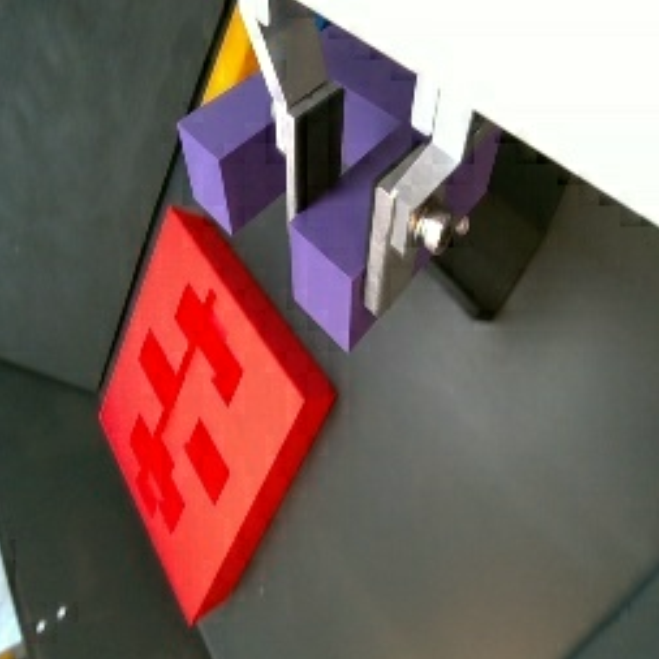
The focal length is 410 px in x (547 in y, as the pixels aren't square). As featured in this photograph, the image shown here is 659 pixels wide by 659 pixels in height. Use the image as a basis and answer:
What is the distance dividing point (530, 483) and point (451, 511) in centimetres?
6.0

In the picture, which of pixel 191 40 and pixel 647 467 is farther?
pixel 191 40

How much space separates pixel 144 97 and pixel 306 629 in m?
0.47

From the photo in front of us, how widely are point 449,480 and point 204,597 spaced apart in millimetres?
252

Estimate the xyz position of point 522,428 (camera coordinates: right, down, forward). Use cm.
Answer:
(13.6, 5.3, 29.0)

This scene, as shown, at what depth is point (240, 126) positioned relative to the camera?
7.17 inches

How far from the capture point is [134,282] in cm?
55.8

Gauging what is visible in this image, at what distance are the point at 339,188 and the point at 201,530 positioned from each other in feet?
1.07

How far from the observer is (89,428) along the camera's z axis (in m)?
0.57

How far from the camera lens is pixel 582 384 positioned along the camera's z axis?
0.27 m

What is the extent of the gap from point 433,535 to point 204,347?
0.859 feet

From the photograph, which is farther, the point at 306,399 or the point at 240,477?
the point at 240,477

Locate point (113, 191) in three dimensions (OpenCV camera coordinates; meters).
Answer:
(-0.274, -0.131, 0.508)

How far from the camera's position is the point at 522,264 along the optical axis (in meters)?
0.29

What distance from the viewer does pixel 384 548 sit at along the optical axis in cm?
34.6

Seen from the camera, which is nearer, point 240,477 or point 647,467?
point 647,467

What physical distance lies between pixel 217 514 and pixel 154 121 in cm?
35.3

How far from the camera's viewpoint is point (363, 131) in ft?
0.65

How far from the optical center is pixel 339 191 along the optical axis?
0.16 meters

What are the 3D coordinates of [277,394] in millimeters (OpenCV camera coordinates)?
(-44, 41, 344)

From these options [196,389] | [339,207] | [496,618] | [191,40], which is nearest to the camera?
[339,207]

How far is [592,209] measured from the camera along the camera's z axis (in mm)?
269

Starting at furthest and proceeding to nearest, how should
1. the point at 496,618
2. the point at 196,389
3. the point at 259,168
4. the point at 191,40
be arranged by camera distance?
the point at 191,40
the point at 196,389
the point at 496,618
the point at 259,168
